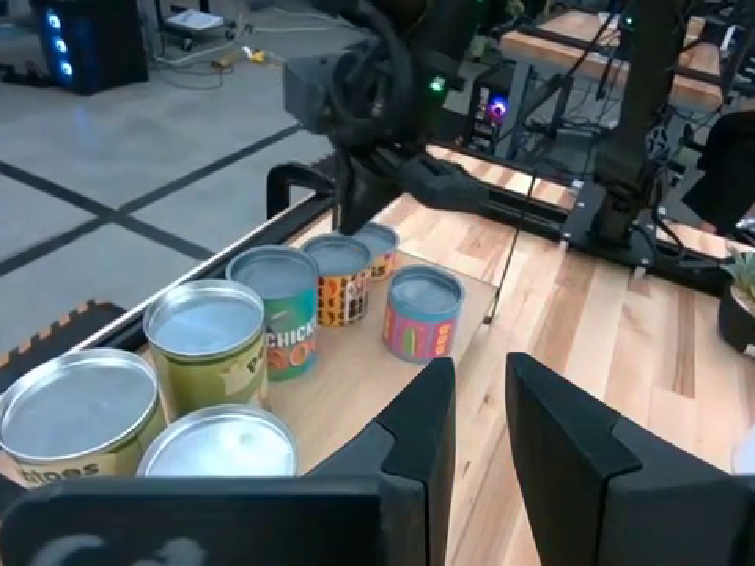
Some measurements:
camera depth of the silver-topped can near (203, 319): 30.4 centimetres.
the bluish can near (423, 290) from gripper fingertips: 32.3 centimetres.
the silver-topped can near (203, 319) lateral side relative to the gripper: Left.
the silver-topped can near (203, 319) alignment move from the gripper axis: Left 14.7 centimetres, then down 6.6 centimetres.
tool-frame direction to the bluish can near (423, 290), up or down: Down.
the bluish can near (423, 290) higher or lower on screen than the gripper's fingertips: Higher.
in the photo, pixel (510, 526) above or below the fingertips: Below.
